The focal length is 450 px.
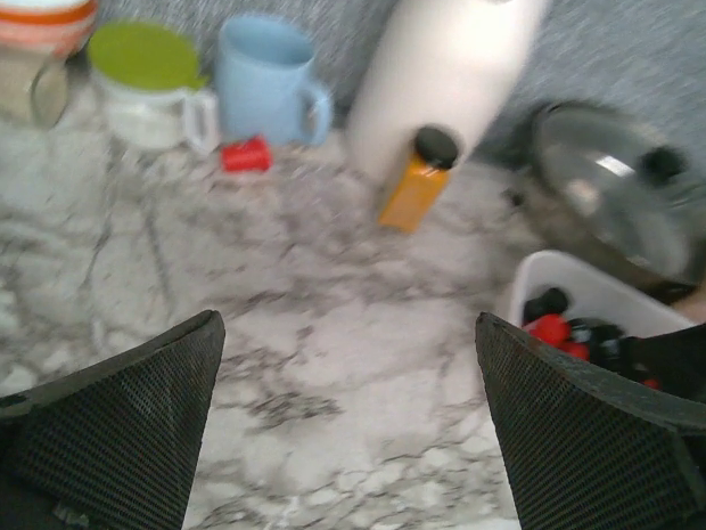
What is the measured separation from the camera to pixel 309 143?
1.426ft

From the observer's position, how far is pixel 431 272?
1.453 feet

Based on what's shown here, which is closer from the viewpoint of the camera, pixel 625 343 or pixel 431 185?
pixel 431 185

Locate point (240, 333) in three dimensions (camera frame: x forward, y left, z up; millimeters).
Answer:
(349, 88, -54)

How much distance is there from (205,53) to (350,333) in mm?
358

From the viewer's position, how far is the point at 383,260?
1.421 feet

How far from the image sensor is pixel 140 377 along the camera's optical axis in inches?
3.69

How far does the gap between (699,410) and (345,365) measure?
30.3 cm

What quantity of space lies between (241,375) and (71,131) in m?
0.28

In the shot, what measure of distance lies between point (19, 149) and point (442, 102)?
1.197ft

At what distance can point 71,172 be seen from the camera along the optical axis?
1.243 ft

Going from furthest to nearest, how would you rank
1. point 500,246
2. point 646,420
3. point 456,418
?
point 500,246
point 456,418
point 646,420

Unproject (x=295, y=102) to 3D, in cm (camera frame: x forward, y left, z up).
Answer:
(42.5, 5.5, 15.5)

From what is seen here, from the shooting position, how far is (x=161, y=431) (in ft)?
0.34

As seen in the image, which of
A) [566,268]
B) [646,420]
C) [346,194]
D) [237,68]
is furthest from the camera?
[346,194]

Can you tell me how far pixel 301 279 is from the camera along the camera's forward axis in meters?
0.39

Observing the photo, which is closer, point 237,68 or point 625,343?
point 237,68

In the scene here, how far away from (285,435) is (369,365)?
0.09m

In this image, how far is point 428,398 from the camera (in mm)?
369

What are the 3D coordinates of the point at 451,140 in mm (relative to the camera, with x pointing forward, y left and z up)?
(390, -86, 109)

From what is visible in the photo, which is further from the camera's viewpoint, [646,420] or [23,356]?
[23,356]

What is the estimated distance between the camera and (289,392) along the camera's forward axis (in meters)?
0.34

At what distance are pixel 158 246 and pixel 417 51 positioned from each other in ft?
0.88
